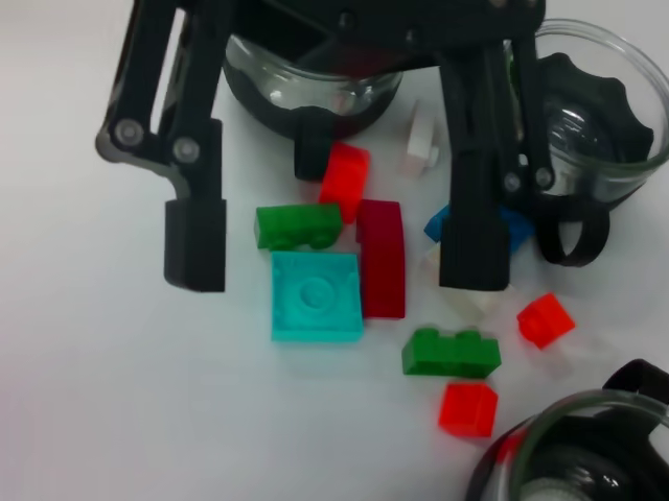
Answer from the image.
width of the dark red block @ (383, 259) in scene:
0.017 metres
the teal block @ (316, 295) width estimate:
0.032 metres
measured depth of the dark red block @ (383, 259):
0.237 metres
